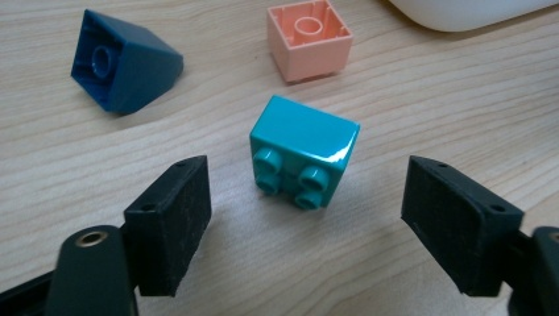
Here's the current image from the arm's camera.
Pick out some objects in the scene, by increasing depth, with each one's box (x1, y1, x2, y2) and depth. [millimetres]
teal toy block: [249, 96, 360, 209]; 88 mm
dark blue toy block: [71, 11, 183, 113]; 115 mm
pink toy block: [268, 0, 353, 82]; 133 mm

